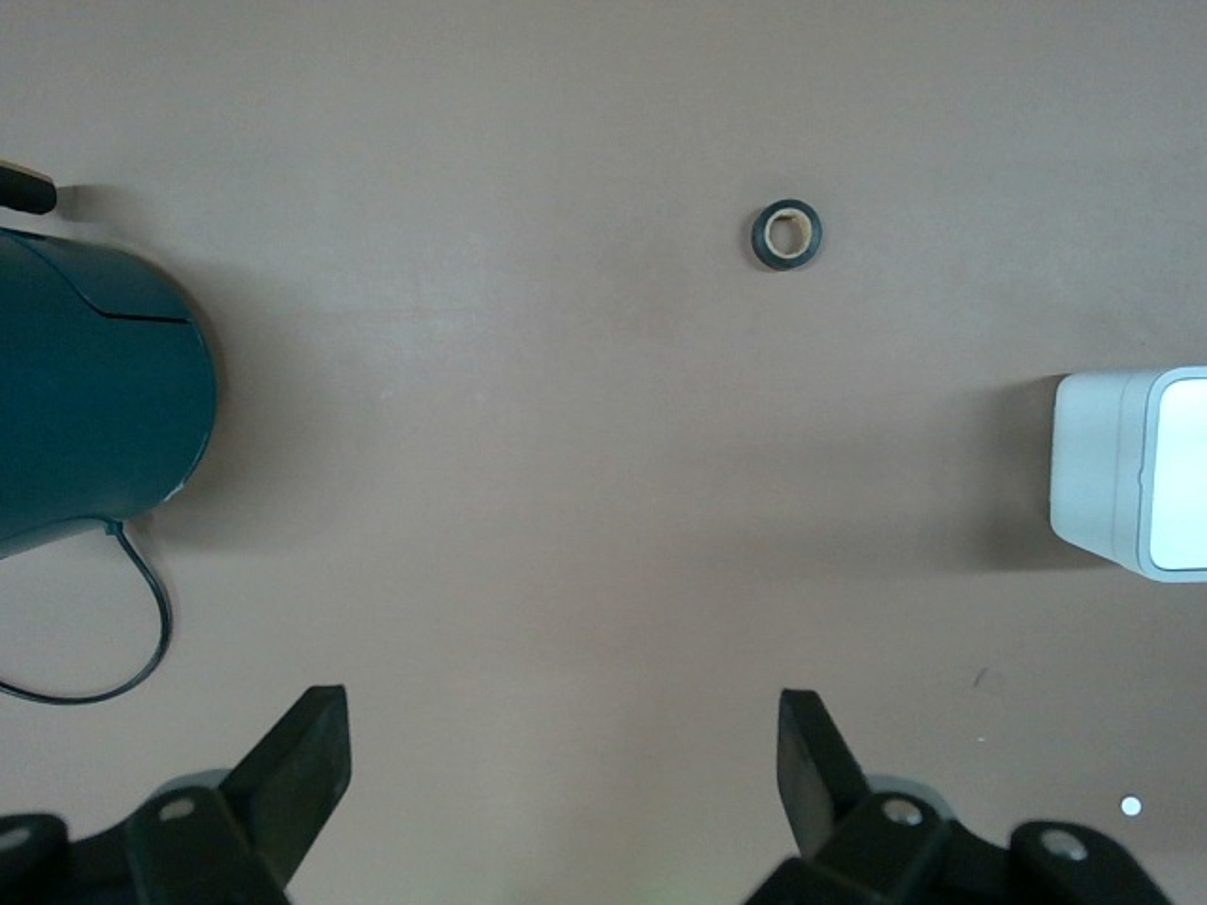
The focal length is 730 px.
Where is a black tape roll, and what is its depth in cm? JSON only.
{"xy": [781, 259], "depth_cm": 57.7}
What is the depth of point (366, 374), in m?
0.609
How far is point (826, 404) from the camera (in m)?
0.607
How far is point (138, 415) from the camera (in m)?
0.505
